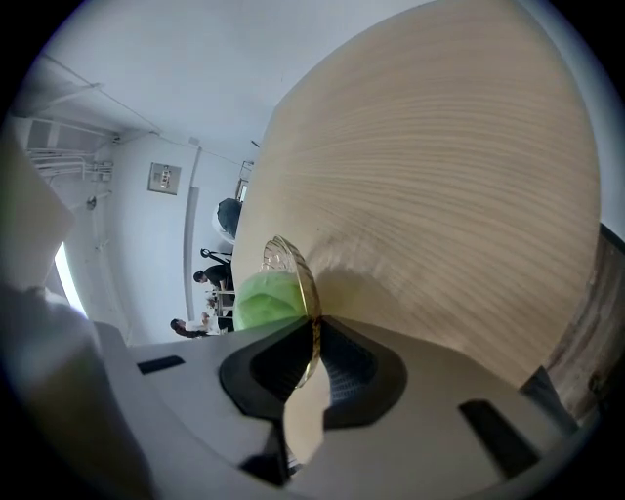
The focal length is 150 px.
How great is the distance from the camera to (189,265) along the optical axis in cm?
243.2

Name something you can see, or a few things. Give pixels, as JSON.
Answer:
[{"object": "vegetable", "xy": [265, 298]}]

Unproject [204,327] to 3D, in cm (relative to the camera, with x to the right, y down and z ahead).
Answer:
(-196.3, 141.6, 208.9)

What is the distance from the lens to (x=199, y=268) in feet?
8.407

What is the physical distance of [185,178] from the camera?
6.034ft

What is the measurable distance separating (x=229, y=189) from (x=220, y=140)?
3.489ft

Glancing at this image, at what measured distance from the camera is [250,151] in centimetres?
169.7

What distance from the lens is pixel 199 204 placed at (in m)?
2.159

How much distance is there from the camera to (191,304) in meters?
2.719

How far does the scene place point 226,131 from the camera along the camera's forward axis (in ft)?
3.630

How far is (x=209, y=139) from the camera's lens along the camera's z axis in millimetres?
1384

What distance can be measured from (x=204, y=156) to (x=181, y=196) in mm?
779

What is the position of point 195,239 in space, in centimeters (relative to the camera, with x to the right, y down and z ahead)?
(-223.4, -16.3, 233.8)

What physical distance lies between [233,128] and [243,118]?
29.7 centimetres
